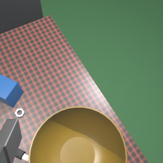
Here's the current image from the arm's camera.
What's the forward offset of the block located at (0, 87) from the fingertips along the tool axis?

Roughly 0.271m ahead of the tips.

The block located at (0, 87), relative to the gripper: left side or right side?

From what I can see, left.

